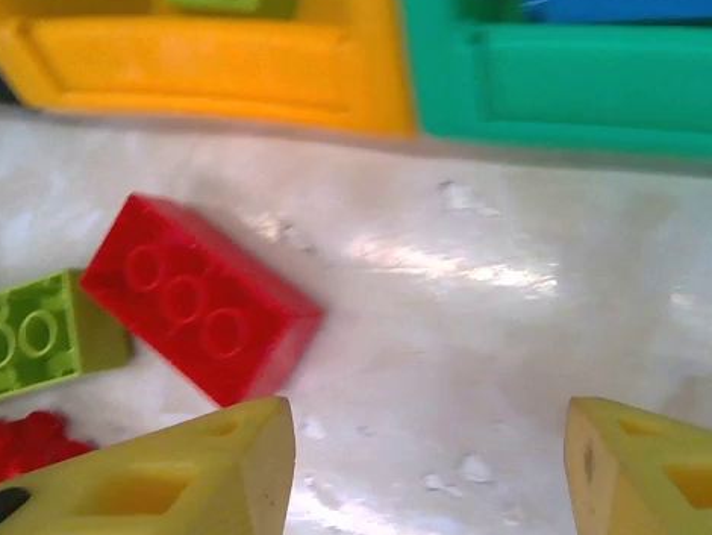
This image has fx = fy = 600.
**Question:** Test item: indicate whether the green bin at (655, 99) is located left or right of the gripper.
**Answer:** right

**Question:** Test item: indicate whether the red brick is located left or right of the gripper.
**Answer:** left

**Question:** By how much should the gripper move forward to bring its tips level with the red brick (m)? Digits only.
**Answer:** 0.066

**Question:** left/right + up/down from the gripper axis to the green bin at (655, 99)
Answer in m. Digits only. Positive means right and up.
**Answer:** (0.043, 0.041)

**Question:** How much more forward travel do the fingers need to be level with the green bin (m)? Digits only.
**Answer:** 0.041

